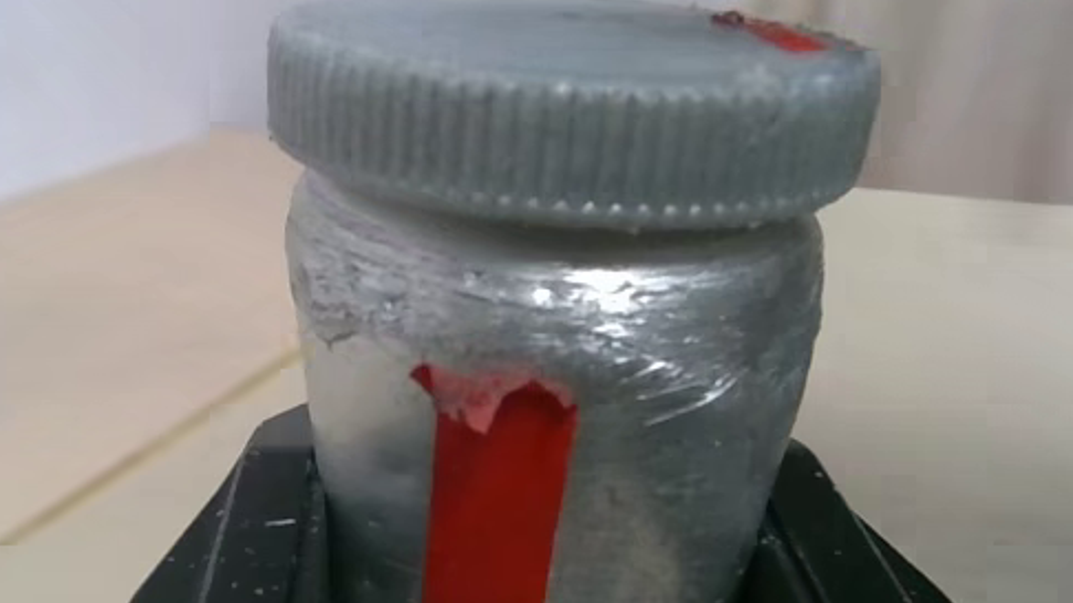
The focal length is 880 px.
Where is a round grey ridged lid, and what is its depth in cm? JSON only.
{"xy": [610, 113], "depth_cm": 5.3}
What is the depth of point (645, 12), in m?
0.077
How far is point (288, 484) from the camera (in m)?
0.073
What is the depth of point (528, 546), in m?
0.061
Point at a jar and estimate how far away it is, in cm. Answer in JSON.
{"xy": [557, 263], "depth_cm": 5.7}
